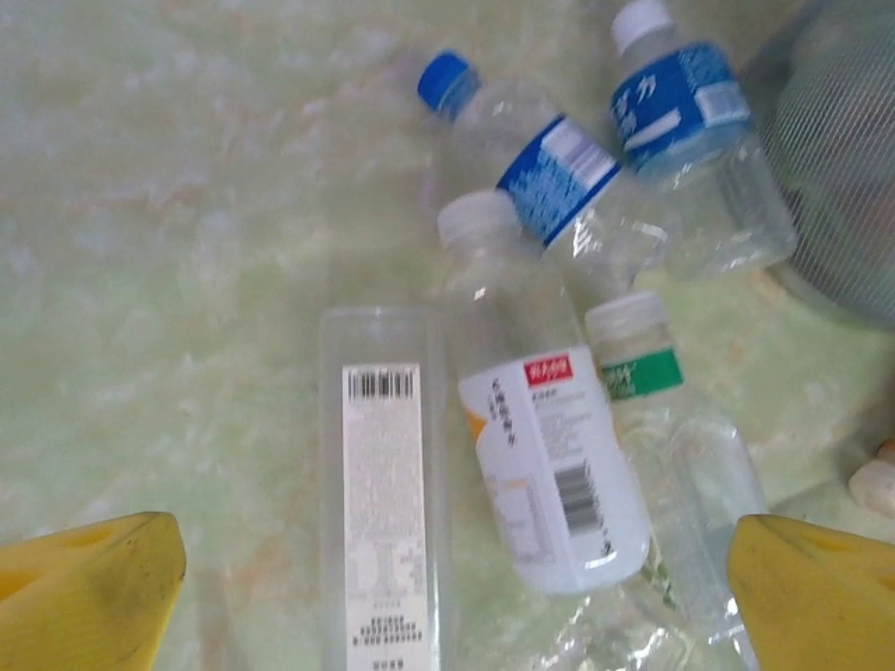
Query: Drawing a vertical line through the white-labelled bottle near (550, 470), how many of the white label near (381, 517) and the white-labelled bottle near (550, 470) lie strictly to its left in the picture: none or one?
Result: one
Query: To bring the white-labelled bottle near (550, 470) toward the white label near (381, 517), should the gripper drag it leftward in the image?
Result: yes
